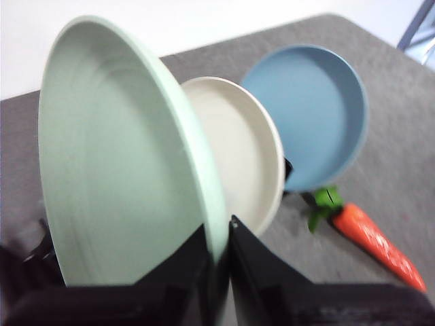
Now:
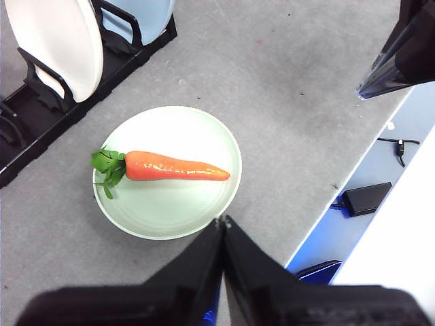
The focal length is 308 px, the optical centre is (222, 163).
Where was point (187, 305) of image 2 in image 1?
on the gripper
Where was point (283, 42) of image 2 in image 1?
[425, 224]
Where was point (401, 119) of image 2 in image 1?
out of view
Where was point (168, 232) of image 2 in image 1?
out of view
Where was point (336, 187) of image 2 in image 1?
out of view
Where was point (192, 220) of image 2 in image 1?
out of view
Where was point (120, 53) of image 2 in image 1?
hidden
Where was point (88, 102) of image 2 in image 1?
hidden
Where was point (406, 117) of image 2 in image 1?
out of view
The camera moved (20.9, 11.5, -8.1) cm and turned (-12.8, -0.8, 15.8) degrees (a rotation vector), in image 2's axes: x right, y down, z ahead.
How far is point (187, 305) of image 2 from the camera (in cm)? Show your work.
Match in image 1: it moves with the camera, so can't triangulate
Depth by eye ≈ 6.5 cm
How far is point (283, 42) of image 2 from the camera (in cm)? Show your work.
Match in image 1: (425, 224)
Lens distortion: small
With the camera's turn undone = (425, 224) rotated by (12.8, 0.8, -15.8) degrees = (431, 97)
Shift in x = 431 - 283 = 148 px
Pixels from centre = 431 - 222 = 209 px
Depth = (focal length * move right - pixels from centre * move ahead) / shift = (308 * 20.9 - 209 * (-8.1)) / 148 = (6437.2 - (-1692.9)) / 148 = 8130.1 / 148 = 54.9 cm
